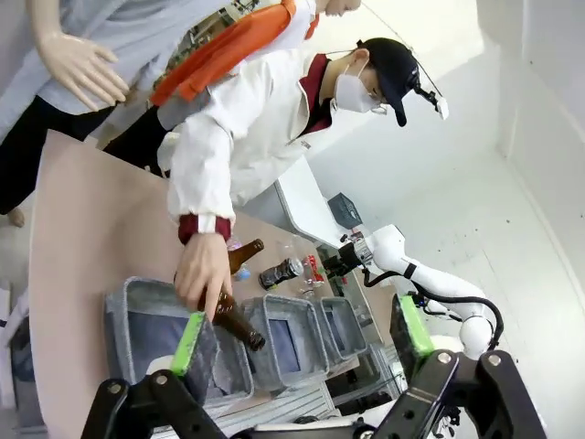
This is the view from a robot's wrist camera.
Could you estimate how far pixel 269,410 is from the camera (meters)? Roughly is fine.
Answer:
About 0.90m from the camera.
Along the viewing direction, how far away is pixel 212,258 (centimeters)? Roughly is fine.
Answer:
Maybe 50cm.
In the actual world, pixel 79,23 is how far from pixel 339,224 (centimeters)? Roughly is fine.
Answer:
Looks like 217cm.
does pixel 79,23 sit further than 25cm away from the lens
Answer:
Yes.
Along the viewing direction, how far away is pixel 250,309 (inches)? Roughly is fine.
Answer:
The depth is 29in.
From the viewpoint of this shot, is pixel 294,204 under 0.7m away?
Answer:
No.
